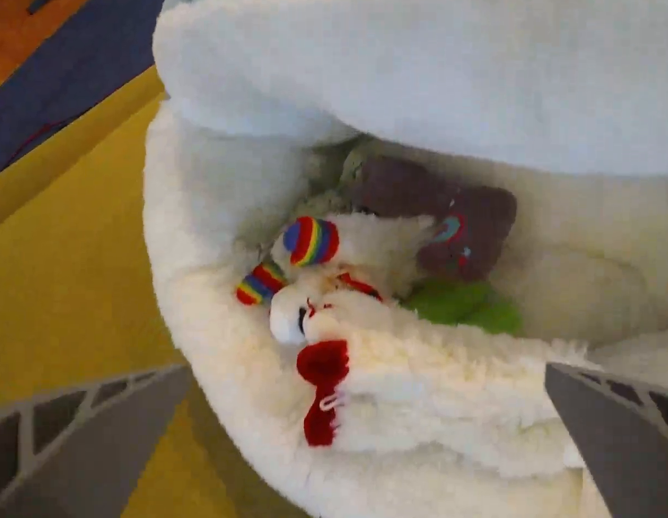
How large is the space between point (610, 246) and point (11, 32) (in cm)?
320.9

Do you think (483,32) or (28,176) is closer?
(483,32)

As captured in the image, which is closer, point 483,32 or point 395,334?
point 483,32

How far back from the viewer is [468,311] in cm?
35.3

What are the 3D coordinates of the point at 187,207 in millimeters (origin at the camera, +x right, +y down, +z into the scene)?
(-101, -35, 367)

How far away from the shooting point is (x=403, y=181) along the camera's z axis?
0.363 m

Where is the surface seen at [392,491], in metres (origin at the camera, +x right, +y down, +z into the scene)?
(0.030, 0.124, 0.283)

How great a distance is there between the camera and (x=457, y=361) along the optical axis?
0.844 feet

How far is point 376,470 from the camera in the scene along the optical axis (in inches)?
11.33

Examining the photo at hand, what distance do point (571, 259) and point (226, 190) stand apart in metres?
0.247

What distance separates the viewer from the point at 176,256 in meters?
0.369

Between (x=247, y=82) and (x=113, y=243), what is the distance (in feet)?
1.214

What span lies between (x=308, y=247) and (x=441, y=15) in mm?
154

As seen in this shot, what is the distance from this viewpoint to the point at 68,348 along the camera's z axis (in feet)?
1.740

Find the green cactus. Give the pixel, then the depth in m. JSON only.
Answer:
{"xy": [469, 304], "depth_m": 0.355}

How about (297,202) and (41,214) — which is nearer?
(297,202)

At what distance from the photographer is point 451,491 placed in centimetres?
27.3

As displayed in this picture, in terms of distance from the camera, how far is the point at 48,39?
7.813 feet
